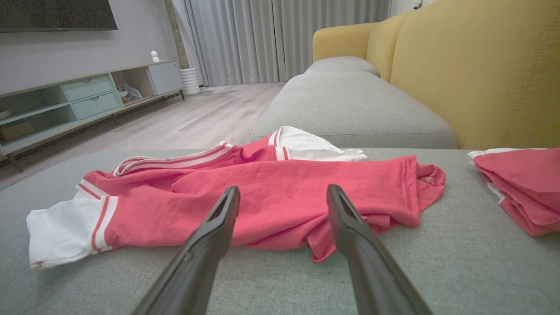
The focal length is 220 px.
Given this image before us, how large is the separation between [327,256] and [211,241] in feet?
0.370

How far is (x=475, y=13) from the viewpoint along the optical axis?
0.507 metres

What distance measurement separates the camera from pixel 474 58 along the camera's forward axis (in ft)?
1.642

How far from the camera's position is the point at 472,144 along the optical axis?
50.6 cm

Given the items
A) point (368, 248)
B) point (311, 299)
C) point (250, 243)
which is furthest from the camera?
point (250, 243)

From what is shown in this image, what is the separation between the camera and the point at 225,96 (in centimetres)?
283.8

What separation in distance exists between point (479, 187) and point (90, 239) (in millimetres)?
422

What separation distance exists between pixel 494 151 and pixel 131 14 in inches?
134.18

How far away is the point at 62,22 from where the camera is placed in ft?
5.414

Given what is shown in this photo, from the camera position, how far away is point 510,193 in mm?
204

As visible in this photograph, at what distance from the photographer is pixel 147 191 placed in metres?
0.231

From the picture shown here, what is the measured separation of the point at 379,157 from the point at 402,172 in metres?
0.094

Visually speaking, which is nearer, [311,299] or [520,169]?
[311,299]

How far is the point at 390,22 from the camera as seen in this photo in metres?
1.440

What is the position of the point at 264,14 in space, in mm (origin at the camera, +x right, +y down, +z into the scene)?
(-224, -2330, 3083)

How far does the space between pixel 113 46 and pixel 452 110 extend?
118.39 inches

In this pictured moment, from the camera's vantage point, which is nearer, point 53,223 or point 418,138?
point 53,223

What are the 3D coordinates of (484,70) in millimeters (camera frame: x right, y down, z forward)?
(462, -236, 467)

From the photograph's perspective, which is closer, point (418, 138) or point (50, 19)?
point (418, 138)

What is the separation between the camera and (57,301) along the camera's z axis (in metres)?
0.172

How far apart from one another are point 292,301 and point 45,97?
7.881ft

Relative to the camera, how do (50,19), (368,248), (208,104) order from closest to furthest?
1. (368,248)
2. (50,19)
3. (208,104)

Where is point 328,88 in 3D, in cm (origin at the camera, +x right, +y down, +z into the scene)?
(19.1, -34.3, 85.1)
